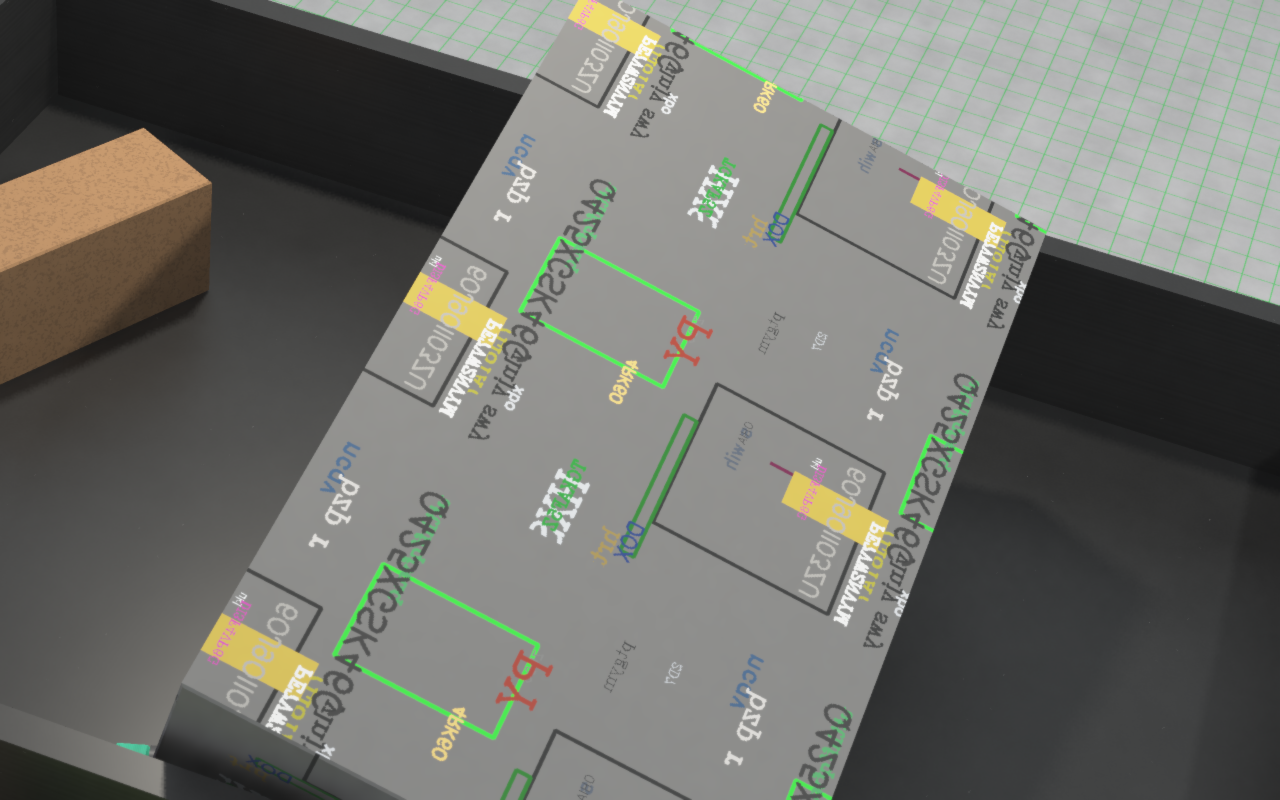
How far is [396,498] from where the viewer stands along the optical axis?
0.77 meters

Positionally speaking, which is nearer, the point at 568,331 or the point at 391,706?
the point at 391,706

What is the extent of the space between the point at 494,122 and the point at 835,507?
0.29m

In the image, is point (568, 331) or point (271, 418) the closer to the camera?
point (568, 331)

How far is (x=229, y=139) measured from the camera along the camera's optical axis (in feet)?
3.53

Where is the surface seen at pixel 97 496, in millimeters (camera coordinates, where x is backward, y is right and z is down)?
(-909, -199, 35)

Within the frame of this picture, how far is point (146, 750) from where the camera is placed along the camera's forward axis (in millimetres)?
808

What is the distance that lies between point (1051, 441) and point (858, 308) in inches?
7.07

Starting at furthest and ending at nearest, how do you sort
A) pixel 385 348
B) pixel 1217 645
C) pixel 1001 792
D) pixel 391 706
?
1. pixel 1217 645
2. pixel 1001 792
3. pixel 385 348
4. pixel 391 706

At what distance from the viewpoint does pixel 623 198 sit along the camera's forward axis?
0.85 metres

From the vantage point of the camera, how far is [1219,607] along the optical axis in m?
0.95

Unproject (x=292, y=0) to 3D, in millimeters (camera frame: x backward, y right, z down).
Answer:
(-2314, -324, -372)

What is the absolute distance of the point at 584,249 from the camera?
32.87 inches

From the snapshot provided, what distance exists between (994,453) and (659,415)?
230mm

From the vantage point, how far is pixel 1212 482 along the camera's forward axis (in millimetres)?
1000

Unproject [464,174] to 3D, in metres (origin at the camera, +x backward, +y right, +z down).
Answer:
(-1.047, -0.074, -0.095)

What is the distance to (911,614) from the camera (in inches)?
36.24

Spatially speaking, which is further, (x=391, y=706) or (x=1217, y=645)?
(x=1217, y=645)

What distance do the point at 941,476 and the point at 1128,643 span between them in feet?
0.45

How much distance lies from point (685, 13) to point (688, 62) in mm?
1519

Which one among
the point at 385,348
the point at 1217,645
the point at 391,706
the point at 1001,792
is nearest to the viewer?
the point at 391,706

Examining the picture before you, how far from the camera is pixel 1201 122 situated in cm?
236.8

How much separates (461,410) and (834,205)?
0.561ft
